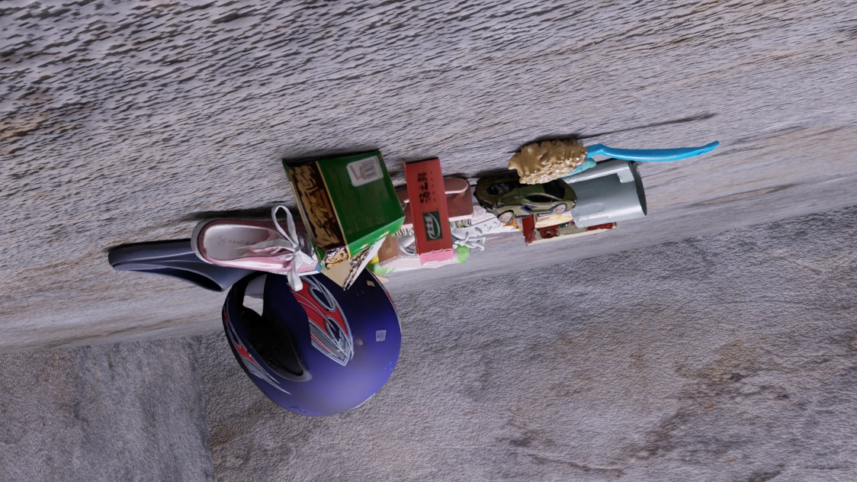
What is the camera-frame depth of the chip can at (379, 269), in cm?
138.8
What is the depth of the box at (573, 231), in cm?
135.2
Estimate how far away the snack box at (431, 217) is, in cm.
84.8
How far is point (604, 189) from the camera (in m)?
1.012
